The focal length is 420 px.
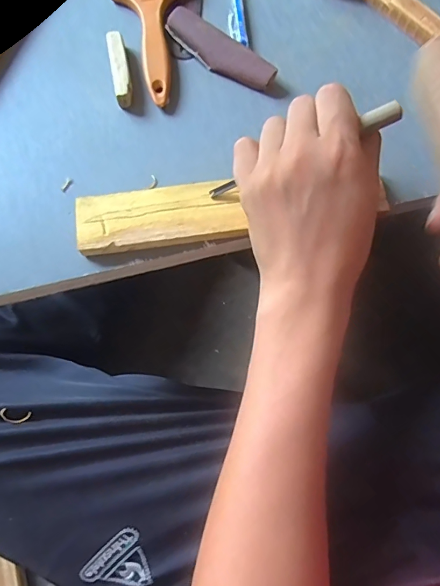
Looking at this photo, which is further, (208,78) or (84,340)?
(84,340)

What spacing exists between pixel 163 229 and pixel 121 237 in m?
0.029

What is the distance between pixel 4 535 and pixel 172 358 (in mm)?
242

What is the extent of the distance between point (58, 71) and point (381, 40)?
0.913ft

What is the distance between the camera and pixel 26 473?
0.320 meters

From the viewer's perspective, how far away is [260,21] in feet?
1.203

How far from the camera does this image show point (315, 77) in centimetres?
34.7

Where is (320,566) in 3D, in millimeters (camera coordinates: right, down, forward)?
(55, 151, 230)

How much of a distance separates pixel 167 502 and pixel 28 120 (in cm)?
32.0

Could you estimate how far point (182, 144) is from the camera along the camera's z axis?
12.81 inches

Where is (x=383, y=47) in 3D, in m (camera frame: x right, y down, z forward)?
(0.139, -0.210, 0.356)

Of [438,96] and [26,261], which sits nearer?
[438,96]

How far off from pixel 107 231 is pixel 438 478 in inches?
11.37

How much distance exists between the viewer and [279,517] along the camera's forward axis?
22.1cm

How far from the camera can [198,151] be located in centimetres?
32.2

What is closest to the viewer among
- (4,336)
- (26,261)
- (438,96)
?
(438,96)

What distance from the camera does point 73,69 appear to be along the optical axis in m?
0.353

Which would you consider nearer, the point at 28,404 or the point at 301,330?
the point at 301,330

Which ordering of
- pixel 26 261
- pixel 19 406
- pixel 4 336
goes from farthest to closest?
1. pixel 4 336
2. pixel 19 406
3. pixel 26 261

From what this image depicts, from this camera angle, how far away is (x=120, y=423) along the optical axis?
1.102ft

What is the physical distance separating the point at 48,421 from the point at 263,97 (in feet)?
1.035

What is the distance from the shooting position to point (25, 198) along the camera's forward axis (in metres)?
0.310

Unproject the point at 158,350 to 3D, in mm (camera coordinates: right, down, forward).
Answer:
(-76, 71, 511)
